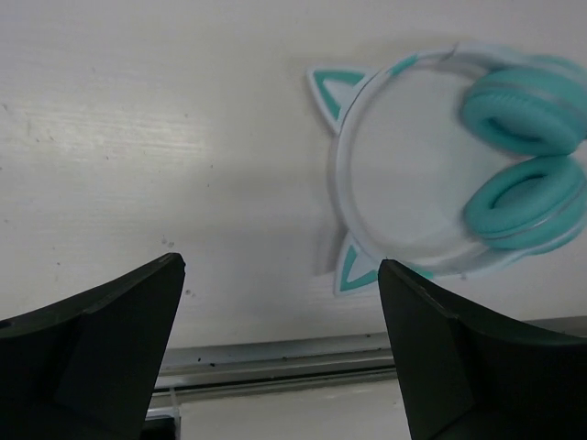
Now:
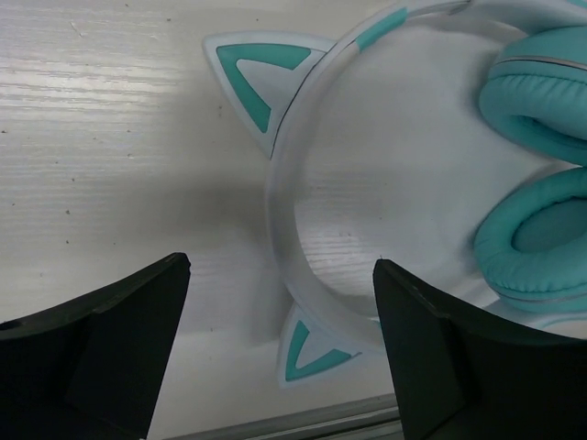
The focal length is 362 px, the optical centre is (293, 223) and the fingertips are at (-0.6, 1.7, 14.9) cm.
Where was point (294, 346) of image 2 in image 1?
[346, 266]
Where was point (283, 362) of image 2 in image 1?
[338, 278]
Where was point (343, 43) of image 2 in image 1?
[383, 72]
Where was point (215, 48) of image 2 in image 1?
[313, 72]
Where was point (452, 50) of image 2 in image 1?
[443, 84]
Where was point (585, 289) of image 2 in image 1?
[537, 221]
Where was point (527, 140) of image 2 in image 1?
[494, 141]
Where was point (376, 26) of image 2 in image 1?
[400, 63]
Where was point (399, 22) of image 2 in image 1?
[412, 62]
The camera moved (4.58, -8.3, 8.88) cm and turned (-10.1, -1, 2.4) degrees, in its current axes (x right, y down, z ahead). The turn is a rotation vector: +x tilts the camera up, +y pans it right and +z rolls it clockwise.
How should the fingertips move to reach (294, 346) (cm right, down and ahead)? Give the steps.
Match in image 1: (346, 266)
Lens distortion: small
Corrected for the turn = (346, 266) rotated by (10.1, 1, -2.4) degrees = (353, 200)
Shift in y = 200 - 346 = -146 px
Pixels from centre = 200 - 223 = -23 px
Depth = (focal length * move down - pixels from centre * move ahead) / shift = (362 * (-8.3) - (-23) * 8.88) / (-146) = (-3004.6 - (-204.24)) / (-146) = -2800.36 / (-146) = 19.2 cm
Right of the camera = (x - centre x) * depth / focal length = (294 - 293) * 19.2 / 362 = 0.1 cm
Down from the camera = (y - centre y) * depth / focal length = (346 - 223) * 19.2 / 362 = 6.5 cm
From the fingertips = (right, down, depth) - fingertips = (0.1, 6.5, 19.2) - (-0.6, 1.7, 14.9) = (0.7, 4.8, 4.3) cm
Between the fingers? no
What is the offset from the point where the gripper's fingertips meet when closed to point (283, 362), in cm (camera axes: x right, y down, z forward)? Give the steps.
Match in image 1: (338, 278)
Lens distortion: small
Corrected for the turn = (338, 278) rotated by (10.1, 1, -2.4) degrees = (345, 212)
Shift in y = 212 - 362 = -150 px
Pixels from centre = 212 - 223 = -11 px
Depth = (focal length * move down - pixels from centre * move ahead) / shift = (362 * (-8.3) - (-11) * 8.88) / (-150) = (-3004.6 - (-97.68)) / (-150) = -2906.92 / (-150) = 19.4 cm
Right of the camera = (x - centre x) * depth / focal length = (283 - 293) * 19.4 / 362 = -0.5 cm
Down from the camera = (y - centre y) * depth / focal length = (362 - 223) * 19.4 / 362 = 7.4 cm
From the fingertips = (right, down, depth) - fingertips = (-0.5, 7.4, 19.4) - (-0.6, 1.7, 14.9) = (0.1, 5.7, 4.5) cm
Between the fingers? no
